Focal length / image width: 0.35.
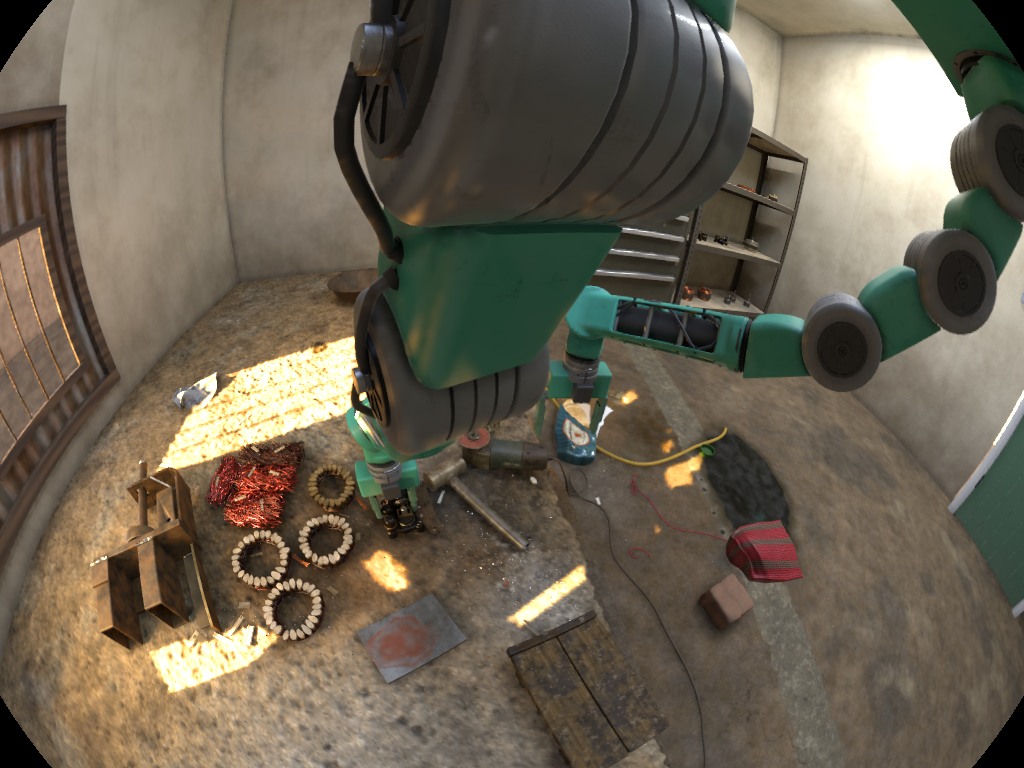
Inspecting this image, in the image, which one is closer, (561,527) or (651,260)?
(561,527)

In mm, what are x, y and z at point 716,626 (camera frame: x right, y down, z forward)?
(500, 593, 644)

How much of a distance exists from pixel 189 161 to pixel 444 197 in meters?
2.22

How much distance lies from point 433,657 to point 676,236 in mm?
2167

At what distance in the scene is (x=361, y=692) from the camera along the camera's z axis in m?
0.40

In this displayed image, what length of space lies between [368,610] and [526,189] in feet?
2.28

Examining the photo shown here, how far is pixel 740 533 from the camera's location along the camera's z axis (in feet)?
2.54

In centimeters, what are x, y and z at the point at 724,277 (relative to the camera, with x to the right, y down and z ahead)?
(180.5, -90.5, 261.4)

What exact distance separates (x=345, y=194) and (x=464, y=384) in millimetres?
2142

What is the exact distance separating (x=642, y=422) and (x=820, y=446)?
949 mm

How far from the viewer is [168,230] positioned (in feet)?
3.43

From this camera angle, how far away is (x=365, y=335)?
6.61 inches

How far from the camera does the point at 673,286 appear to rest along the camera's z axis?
2038mm

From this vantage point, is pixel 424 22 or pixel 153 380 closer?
pixel 424 22

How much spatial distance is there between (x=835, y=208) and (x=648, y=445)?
228.7 centimetres

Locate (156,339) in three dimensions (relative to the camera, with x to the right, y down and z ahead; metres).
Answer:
(-1.606, -0.201, 1.059)

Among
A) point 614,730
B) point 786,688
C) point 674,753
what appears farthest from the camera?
point 786,688

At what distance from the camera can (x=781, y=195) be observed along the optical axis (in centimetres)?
200.7

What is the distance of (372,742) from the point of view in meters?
0.33

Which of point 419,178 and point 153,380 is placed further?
point 153,380

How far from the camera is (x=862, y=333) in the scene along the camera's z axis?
0.24 meters

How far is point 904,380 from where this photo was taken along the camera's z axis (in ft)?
4.08

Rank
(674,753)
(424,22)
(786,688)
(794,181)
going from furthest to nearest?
(794,181) → (786,688) → (674,753) → (424,22)
